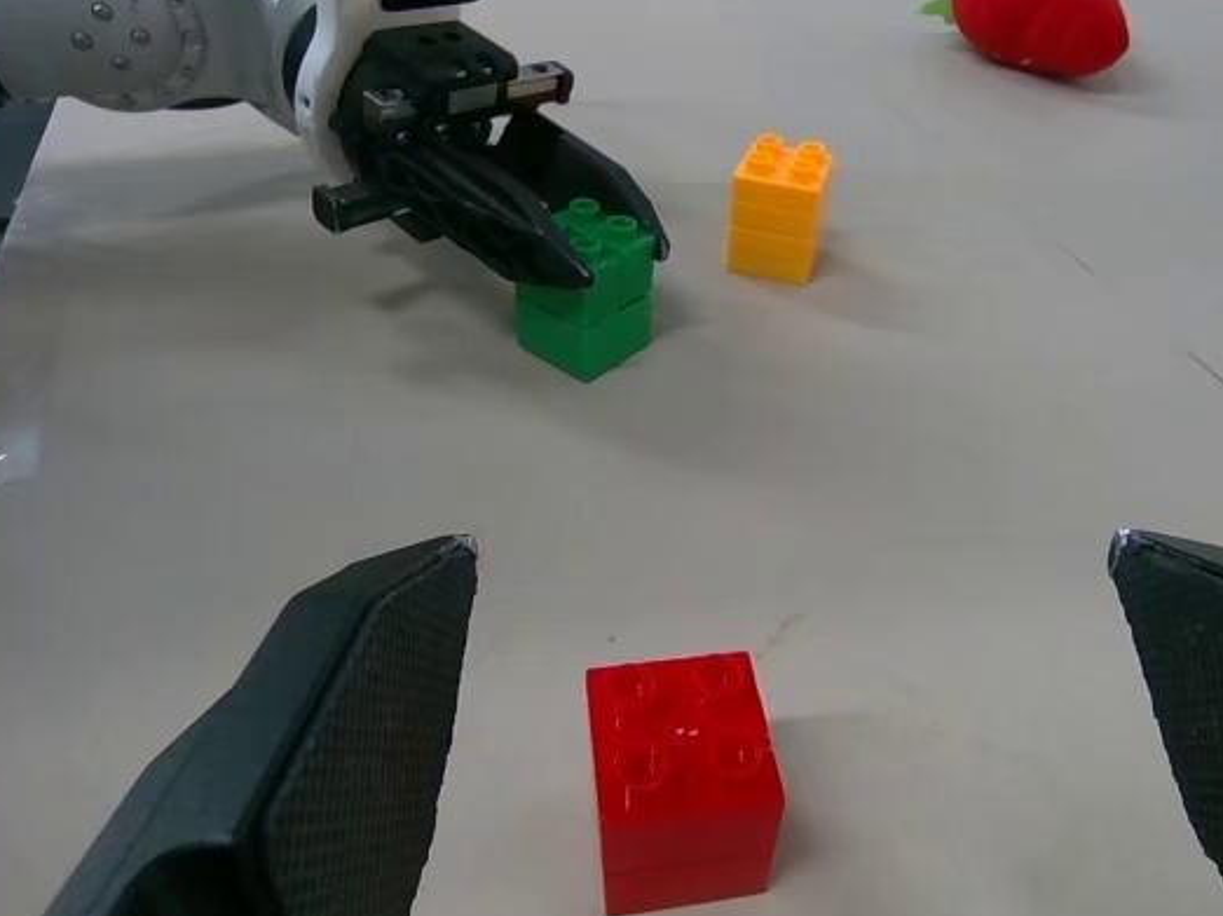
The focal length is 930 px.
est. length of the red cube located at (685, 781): 1.8 inches
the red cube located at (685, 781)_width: 1.1 inches
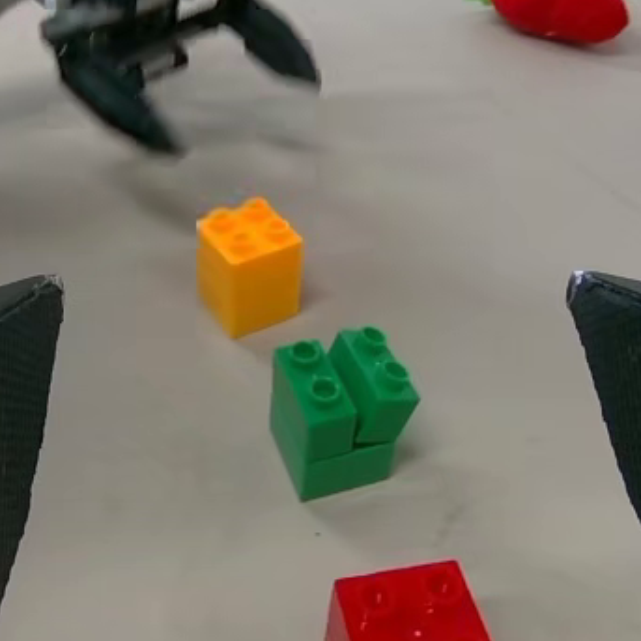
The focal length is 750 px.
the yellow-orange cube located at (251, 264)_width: 1.6 inches
